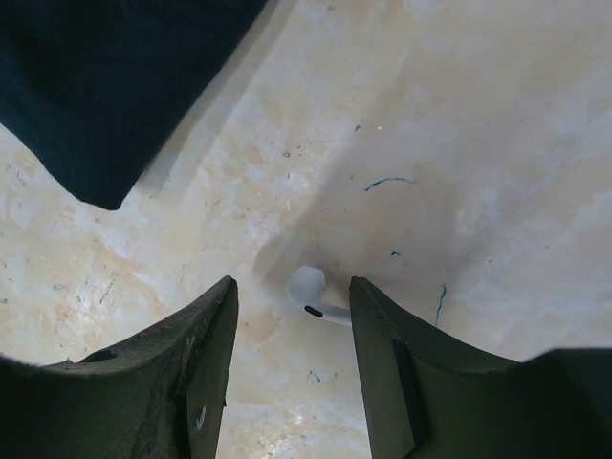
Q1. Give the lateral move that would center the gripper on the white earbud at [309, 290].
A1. 0.5 cm to the right

